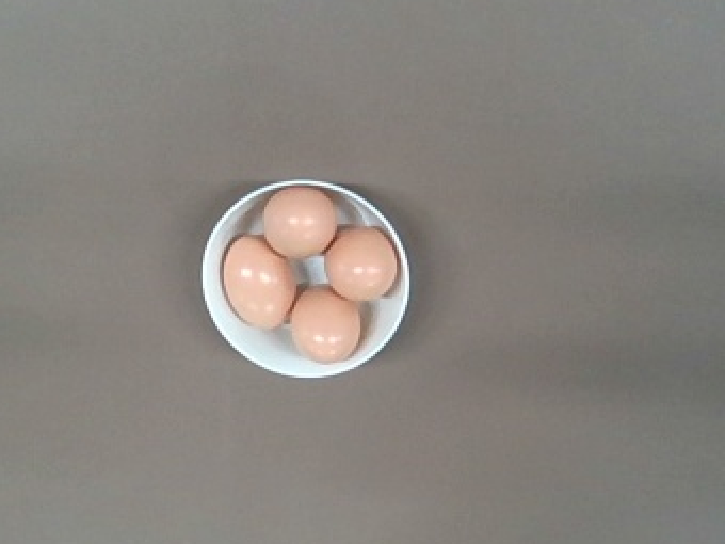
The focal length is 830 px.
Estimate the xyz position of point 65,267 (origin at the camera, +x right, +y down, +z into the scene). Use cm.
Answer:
(-19.3, -0.3, 52.4)

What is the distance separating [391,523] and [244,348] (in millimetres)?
182

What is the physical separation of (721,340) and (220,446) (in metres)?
0.33

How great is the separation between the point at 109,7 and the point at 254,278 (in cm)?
17.5

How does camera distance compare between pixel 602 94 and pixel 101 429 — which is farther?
pixel 101 429

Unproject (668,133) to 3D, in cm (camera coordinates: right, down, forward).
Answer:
(17.2, -7.7, 48.6)

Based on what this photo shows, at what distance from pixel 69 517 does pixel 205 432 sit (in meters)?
0.13

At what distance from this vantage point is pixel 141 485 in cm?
57.4

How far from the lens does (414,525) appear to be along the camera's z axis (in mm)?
576

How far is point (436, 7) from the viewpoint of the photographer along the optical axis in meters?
0.47

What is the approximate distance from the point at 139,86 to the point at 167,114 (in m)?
0.02

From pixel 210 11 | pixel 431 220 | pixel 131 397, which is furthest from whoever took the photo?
pixel 131 397

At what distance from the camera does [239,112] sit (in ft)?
1.61

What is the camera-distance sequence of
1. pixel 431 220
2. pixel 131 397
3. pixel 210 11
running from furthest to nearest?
pixel 131 397, pixel 431 220, pixel 210 11

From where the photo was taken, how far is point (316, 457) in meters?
0.56

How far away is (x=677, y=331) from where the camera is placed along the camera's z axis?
0.52 metres

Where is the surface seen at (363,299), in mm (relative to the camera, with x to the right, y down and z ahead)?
(0, 17, 478)

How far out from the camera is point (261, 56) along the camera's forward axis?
480 mm

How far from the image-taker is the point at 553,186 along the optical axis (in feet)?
1.63

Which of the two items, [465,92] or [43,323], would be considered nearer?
[465,92]

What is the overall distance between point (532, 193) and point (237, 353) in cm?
21.1

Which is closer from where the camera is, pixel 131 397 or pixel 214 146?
pixel 214 146

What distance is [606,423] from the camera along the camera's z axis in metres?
0.55
